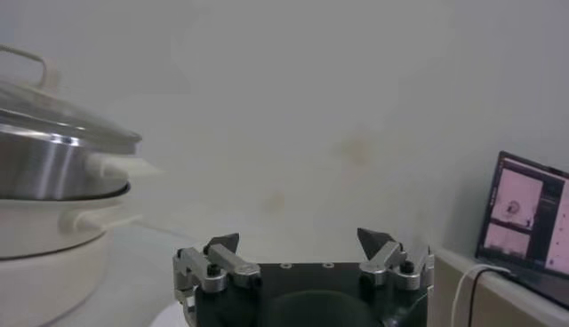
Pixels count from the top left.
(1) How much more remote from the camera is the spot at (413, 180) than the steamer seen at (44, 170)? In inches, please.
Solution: 19.0
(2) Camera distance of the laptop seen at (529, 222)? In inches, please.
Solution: 27.2
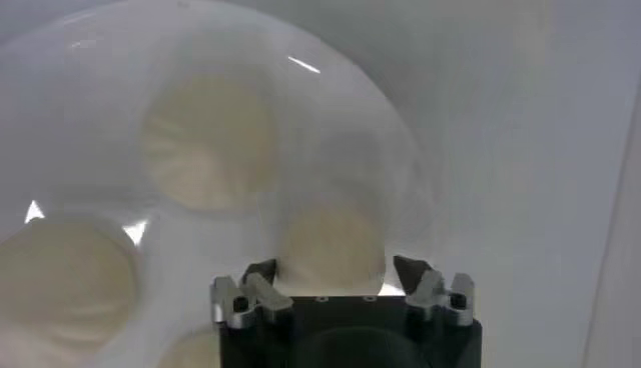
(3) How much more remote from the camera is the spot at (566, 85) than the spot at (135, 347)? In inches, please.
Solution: 2.6
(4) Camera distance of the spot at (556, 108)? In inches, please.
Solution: 11.0
